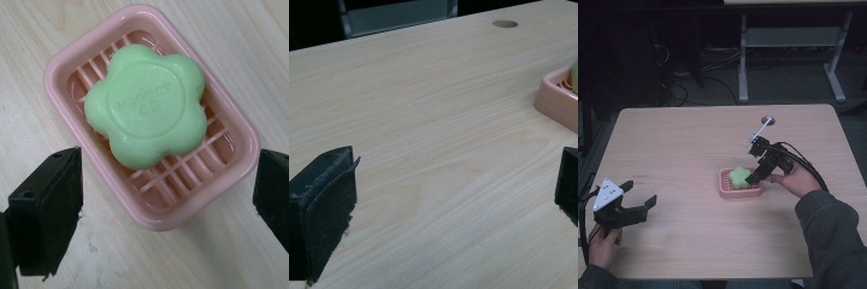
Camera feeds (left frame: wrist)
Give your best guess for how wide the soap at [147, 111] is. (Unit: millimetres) ~58 mm.
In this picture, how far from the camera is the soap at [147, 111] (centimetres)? ~12.7 cm.
